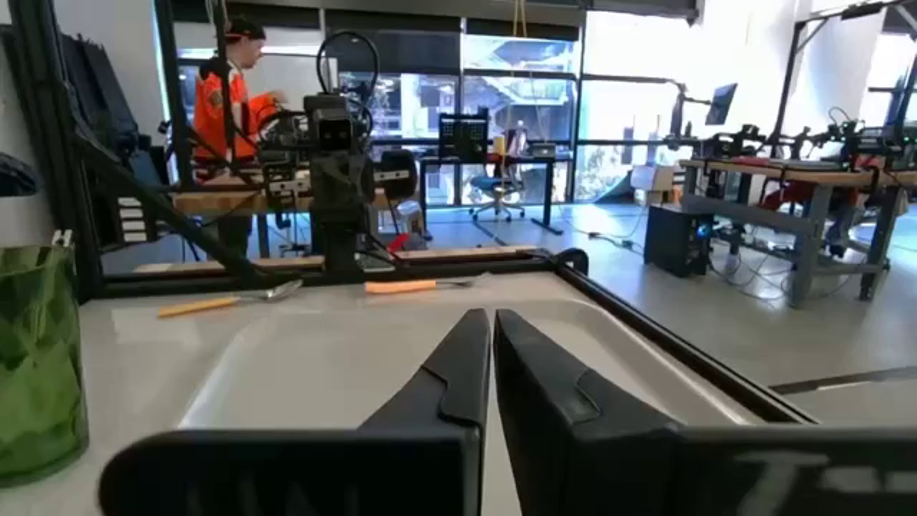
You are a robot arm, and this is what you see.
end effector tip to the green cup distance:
381 millimeters
